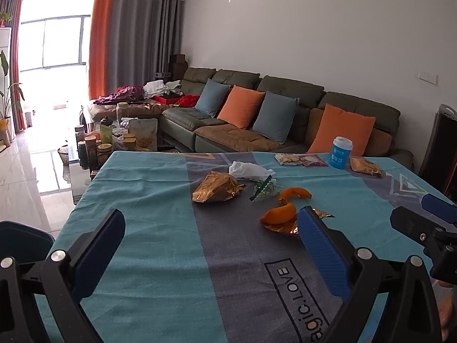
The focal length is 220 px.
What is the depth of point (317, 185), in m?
0.423
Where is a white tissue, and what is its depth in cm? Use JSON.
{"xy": [248, 169], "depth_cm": 40.9}
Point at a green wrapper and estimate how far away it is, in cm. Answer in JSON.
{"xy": [263, 190], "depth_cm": 35.9}
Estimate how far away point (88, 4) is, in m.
2.813
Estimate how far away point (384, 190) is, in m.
0.404
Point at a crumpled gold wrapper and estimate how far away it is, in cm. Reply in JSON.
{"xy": [285, 228], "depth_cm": 28.1}
